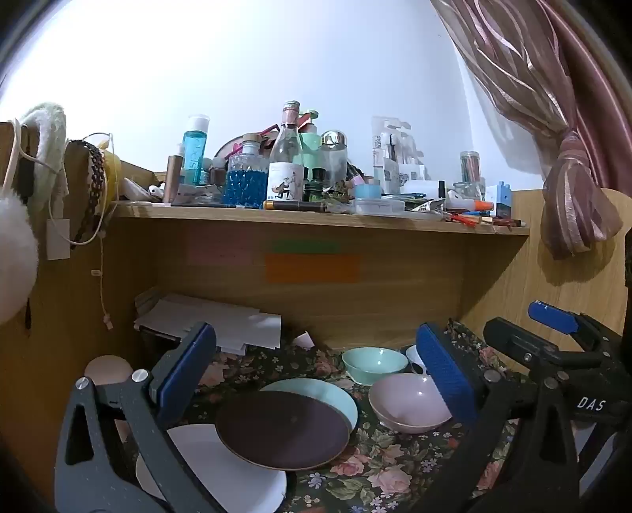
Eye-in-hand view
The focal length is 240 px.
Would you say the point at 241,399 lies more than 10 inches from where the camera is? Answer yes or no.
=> Yes.
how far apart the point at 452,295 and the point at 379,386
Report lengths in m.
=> Around 0.357 meters.
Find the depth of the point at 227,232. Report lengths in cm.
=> About 47.2 centimeters.
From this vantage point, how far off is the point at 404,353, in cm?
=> The camera is 54.5 centimeters from the point at 404,353.
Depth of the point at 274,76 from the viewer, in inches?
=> Around 17.8 inches.
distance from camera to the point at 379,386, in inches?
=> The depth is 14.6 inches.
